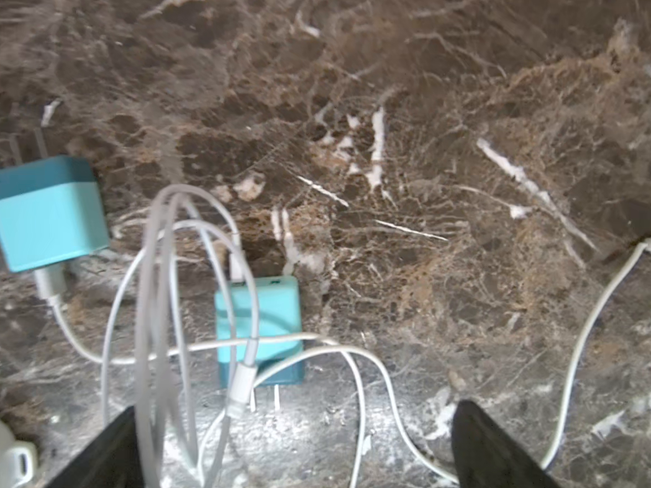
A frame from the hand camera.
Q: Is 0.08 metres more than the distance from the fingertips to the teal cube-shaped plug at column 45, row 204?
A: No
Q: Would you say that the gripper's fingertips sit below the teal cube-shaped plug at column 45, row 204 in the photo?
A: Yes
